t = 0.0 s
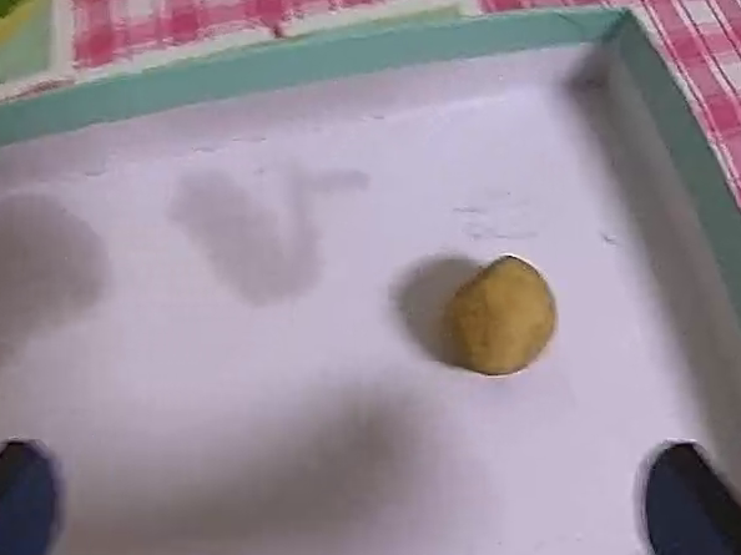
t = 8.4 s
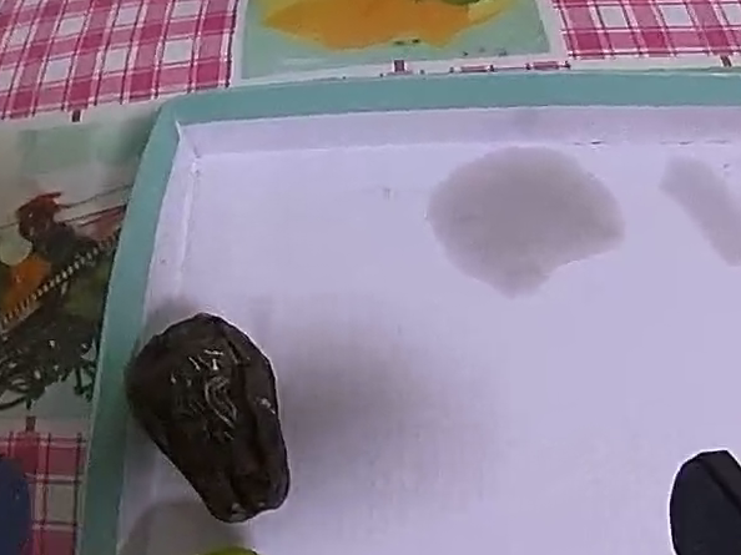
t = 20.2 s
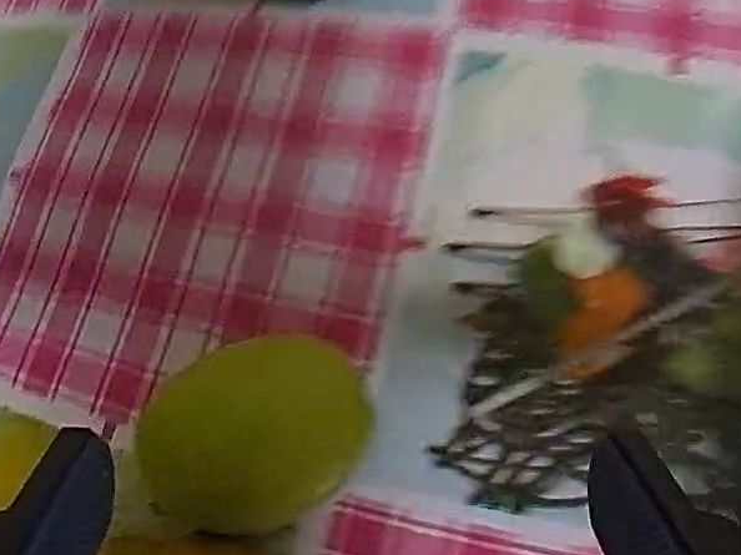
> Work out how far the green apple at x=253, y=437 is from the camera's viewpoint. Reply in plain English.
Along the camera's viewing axis, the green apple at x=253, y=437 is 142 millimeters out.
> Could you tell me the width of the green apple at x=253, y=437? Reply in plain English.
In reality, the green apple at x=253, y=437 is 50 millimeters wide.
